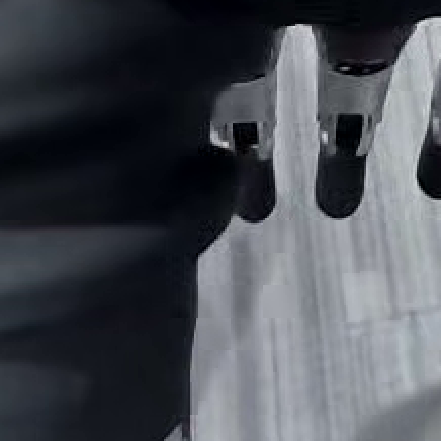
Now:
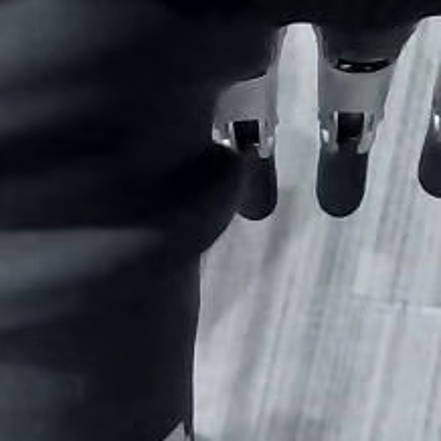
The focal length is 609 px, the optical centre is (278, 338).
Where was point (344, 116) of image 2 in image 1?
on the gripper
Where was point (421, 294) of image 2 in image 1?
[427, 299]
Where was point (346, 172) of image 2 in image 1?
on the gripper
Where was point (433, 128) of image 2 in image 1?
on the gripper
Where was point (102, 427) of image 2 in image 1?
on the gripper
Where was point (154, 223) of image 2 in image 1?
on the gripper
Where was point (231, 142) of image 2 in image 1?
on the gripper
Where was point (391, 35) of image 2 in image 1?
on the gripper
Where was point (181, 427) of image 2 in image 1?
on the gripper
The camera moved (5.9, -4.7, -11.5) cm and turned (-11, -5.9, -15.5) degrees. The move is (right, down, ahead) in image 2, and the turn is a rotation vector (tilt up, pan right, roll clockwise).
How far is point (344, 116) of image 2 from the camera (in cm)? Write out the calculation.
In image 1: it moves with the camera, so can't triangulate
Depth ≈ 14.6 cm
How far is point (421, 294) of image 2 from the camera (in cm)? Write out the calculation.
In image 1: (427, 299)
Lens distortion: small
With the camera's turn undone = (427, 299) rotated by (11, 5.9, 15.5) degrees = (521, 230)
Parallax in x = 521 − 421 = 100 px
Pixels from centre = 521 − 278 = 243 px
Depth = (focal length × move right − pixels from centre × move ahead) ÷ parallax = (609 × 5.9 − 243 × (-11.5)) ÷ 100 = (3593.1 − (-2794.5)) ÷ 100 = 6387.6 ÷ 100 = 63.9 cm
